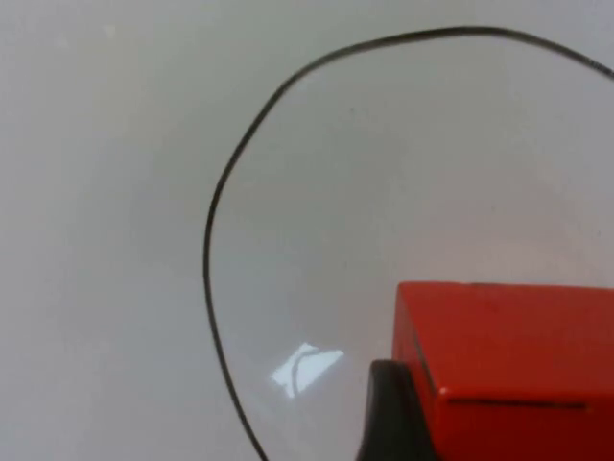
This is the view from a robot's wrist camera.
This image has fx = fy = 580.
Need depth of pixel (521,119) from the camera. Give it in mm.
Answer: 127 mm
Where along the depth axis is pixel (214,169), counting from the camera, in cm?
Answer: 13.1 cm
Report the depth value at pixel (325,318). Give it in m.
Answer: 0.138 m
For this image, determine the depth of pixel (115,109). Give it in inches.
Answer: 5.1 in
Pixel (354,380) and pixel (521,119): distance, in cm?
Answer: 7.1 cm
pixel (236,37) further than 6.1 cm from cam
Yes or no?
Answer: yes
